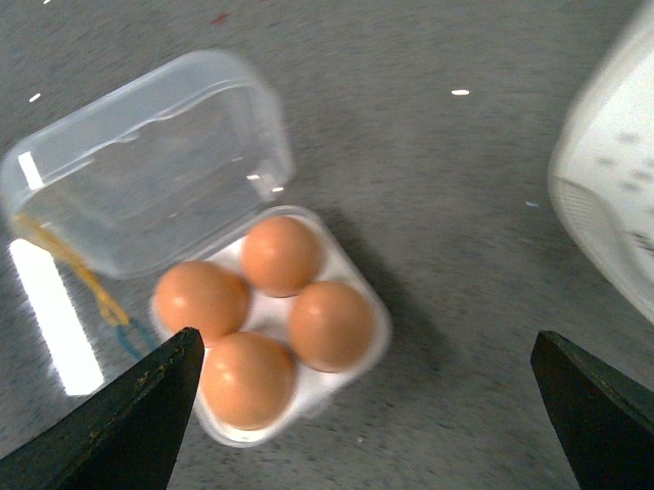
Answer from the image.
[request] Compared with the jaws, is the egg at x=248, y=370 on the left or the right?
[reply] left
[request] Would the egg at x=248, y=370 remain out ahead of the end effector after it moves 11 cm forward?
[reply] nope
